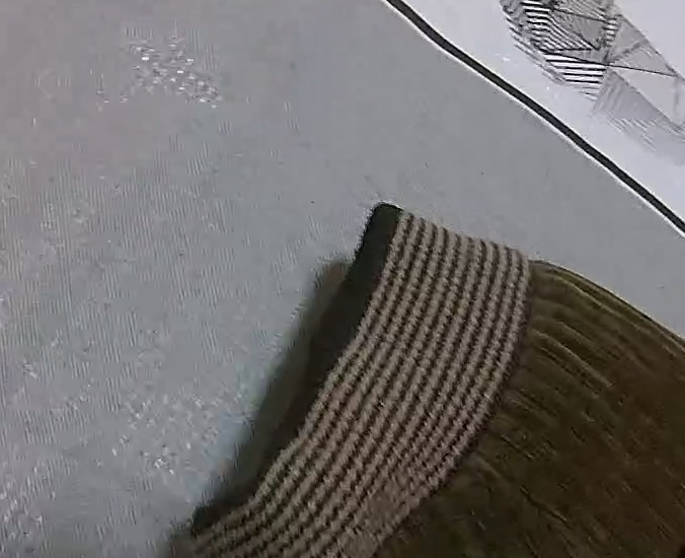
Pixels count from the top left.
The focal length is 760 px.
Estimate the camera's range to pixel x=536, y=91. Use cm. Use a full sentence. The distance from the camera to pixel x=536, y=91 is 28.7 cm.
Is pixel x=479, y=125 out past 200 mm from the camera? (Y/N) Y
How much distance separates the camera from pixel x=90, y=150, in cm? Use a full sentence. From the lens, pixel x=90, y=150 is about 22.5 cm away.
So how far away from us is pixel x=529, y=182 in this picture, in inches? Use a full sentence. Pixel x=529, y=182 appears at a camera distance of 10.6 in.
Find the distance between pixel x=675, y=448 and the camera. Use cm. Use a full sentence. The range from the camera to pixel x=675, y=448 is 17.5 cm.
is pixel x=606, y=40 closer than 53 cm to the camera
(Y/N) Y
